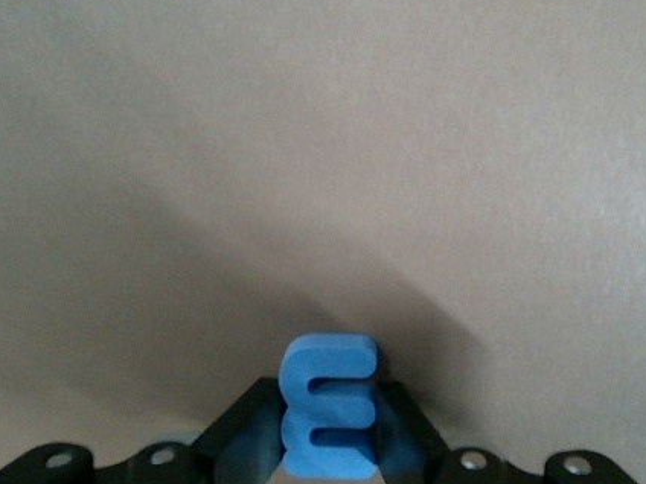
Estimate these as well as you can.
In the comparison between pixel x=430, y=253 and pixel x=3, y=474, the closer to the camera is pixel x=3, y=474.
In the comparison between pixel x=35, y=47 and pixel x=113, y=437, the closer to the camera is pixel x=35, y=47.
Pixel x=430, y=253 lies at a distance from pixel x=626, y=143 of about 53 millimeters.
Along the camera's viewing axis, pixel x=358, y=244 is 144 millimeters out.
